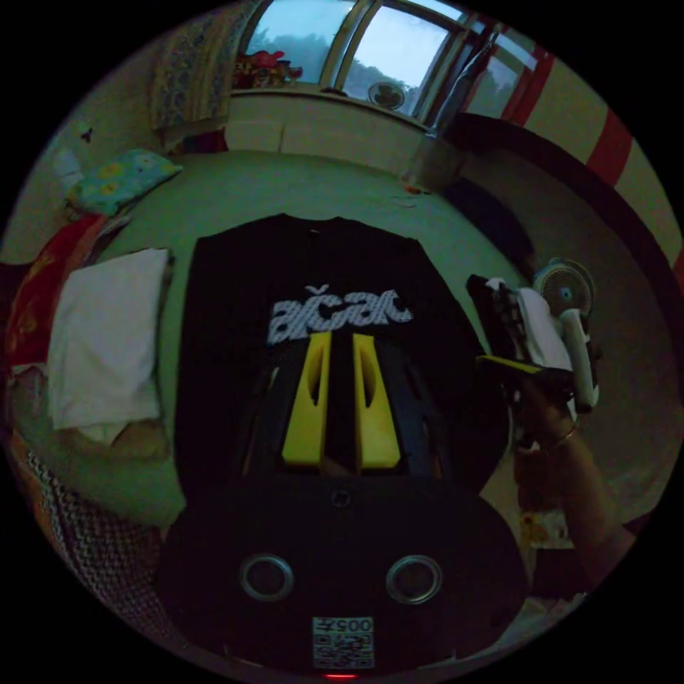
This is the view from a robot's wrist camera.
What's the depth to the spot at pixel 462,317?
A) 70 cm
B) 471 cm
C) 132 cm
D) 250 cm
A)
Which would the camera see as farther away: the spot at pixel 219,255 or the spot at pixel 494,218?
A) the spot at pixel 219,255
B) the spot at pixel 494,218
B)
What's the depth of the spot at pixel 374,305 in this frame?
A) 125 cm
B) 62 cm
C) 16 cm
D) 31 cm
B)
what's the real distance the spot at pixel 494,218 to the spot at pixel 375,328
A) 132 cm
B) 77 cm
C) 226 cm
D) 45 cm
C)
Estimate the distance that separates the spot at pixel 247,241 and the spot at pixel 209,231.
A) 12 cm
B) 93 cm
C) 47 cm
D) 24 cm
D)
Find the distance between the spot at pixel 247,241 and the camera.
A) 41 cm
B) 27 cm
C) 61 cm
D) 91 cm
C)
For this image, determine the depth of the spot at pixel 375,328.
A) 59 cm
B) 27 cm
A)
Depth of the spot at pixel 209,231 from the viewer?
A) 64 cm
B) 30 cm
A)
